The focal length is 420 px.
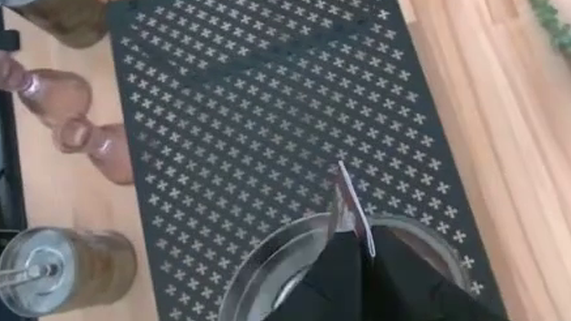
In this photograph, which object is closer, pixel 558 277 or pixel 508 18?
pixel 558 277

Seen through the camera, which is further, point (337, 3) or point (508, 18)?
point (508, 18)

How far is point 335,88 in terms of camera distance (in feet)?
0.965

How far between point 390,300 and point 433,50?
403 mm

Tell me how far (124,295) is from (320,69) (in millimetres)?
314

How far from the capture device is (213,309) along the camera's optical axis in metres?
0.281

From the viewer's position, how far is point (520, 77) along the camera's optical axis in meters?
0.402

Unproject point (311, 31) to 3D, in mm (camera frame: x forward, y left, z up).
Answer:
(309, -20, 93)

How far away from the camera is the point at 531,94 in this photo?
396 millimetres

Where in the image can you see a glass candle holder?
(110, 153)

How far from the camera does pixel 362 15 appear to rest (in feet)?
0.992

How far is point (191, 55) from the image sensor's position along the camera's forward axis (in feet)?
1.069

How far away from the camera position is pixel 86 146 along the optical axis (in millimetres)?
400

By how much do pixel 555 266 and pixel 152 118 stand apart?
14.40 inches

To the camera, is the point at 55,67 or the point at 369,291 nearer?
the point at 369,291

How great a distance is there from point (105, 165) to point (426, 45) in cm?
35.0

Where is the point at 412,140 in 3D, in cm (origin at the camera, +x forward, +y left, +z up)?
(27.3, -8.3, 1.3)

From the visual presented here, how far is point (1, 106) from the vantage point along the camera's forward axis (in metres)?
0.532
